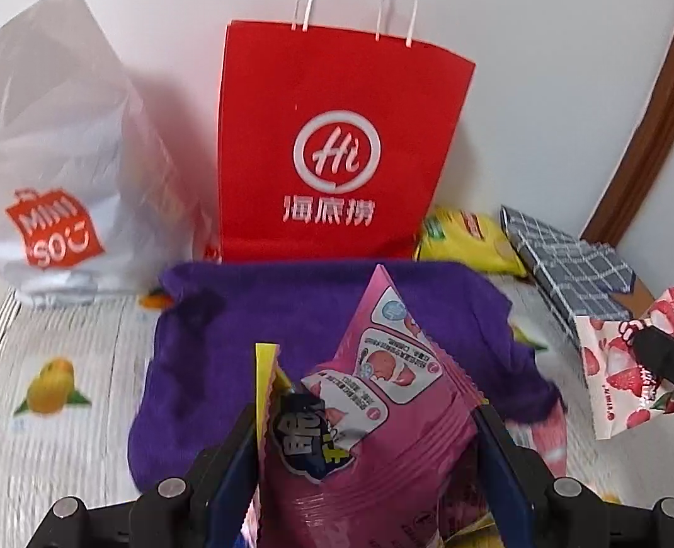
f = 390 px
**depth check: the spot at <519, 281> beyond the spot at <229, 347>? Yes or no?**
yes

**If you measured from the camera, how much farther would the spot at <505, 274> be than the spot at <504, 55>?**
10.0 centimetres

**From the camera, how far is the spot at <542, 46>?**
40.9 centimetres

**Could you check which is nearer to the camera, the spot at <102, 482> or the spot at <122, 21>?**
the spot at <102, 482>

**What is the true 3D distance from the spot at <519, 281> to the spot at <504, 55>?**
31.9 centimetres

